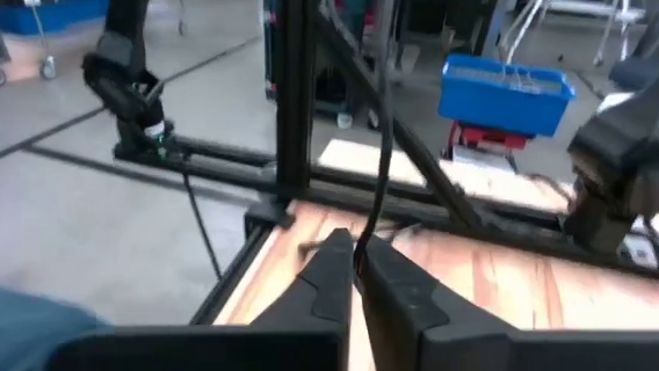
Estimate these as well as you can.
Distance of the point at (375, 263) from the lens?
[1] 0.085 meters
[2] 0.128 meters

1

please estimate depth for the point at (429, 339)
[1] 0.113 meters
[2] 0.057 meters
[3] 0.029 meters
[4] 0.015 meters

2

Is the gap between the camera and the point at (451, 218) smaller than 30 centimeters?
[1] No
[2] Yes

1

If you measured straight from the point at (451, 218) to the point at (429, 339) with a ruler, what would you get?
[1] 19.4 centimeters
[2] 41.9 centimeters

2

